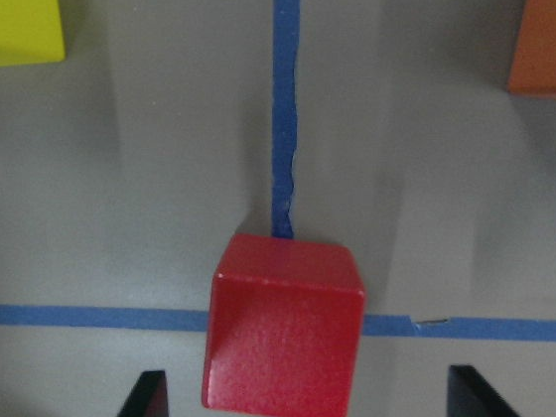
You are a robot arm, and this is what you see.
| camera-to-point at x=510, y=115 distance (cm) | 18 |
| the point at x=480, y=330-the point at x=227, y=341 closer to camera | point at x=227, y=341 |
| the point at x=241, y=244 camera distance (cm) | 18 |
| estimated depth of the point at x=187, y=112 (cm) | 18 |
| the point at x=64, y=278 z distance from camera (cm) | 20 |
| measured depth of the point at x=6, y=84 (cm) | 18 |
